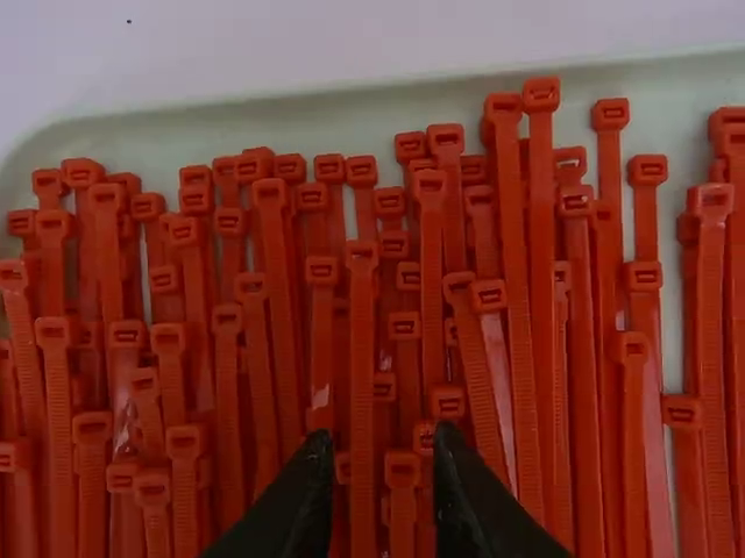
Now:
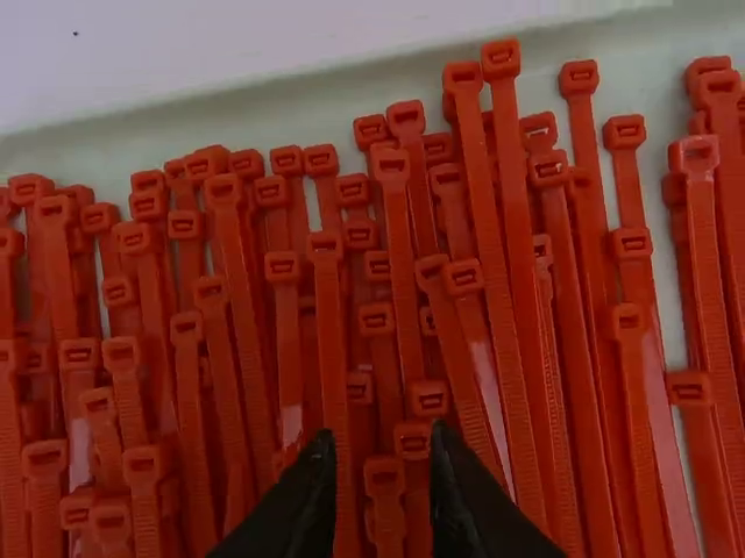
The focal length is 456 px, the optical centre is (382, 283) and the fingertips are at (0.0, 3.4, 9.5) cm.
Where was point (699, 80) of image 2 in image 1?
[722, 130]
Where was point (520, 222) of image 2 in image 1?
[545, 249]
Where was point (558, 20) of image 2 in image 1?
[597, 58]
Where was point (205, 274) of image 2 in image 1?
[246, 269]
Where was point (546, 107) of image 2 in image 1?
[578, 141]
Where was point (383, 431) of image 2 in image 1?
[404, 427]
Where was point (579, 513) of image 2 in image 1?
[572, 513]
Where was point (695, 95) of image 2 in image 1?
[717, 143]
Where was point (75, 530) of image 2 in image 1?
[118, 493]
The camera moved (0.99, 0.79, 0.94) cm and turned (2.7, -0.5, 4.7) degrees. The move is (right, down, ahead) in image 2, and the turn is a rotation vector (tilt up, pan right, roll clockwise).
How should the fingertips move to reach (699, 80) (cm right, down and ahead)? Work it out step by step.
In image 1: (722, 130)
Lens distortion: small
With the camera's turn undone = (722, 130) rotated by (-2.7, 0.5, -4.7) degrees = (710, 126)
Parallax in y = 126 − 80 = 46 px
Pixels from centre = 126 − 283 = -157 px
Depth = (focal length × move down − pixels from centre × move ahead) / parallax = (456 × 0.79 − (-157) × 0.94) / 46 = (360.24 − (-147.58)) / 46 = 507.82 / 46 = 11.0 cm
Right of the camera = (x − centre x) × depth / focal length = (699 − 382) × 11.0 / 456 = 7.6 cm
Down from the camera = (y − centre y) × depth / focal length = (80 − 283) × 11.0 / 456 = -4.9 cm
Offset = (right, down, depth) − fingertips = (7.6, -4.9, 11.0) − (0.0, 3.4, 9.5) = (7.6, -8.3, 1.5) cm
Between the fingers? no
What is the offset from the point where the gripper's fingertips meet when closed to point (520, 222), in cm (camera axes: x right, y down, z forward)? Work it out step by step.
In image 1: (545, 249)
Lens distortion: small
With the camera's turn undone = (545, 249) rotated by (-2.7, 0.5, -4.7) degrees = (547, 257)
Parallax in y = 257 − 222 = 35 px
Pixels from centre = 257 − 283 = -26 px
Depth = (focal length × move down − pixels from centre × move ahead) / parallax = (456 × 0.79 − (-26) × 0.94) / 35 = (360.24 − (-24.44)) / 35 = 384.68 / 35 = 11.0 cm
Right of the camera = (x − centre x) × depth / focal length = (520 − 382) × 11.0 / 456 = 3.3 cm
Down from the camera = (y − centre y) × depth / focal length = (222 − 283) × 11.0 / 456 = -1.5 cm
Offset = (right, down, depth) − fingertips = (3.3, -1.5, 11.0) − (0.0, 3.4, 9.5) = (3.3, -4.9, 1.5) cm
Between the fingers? no
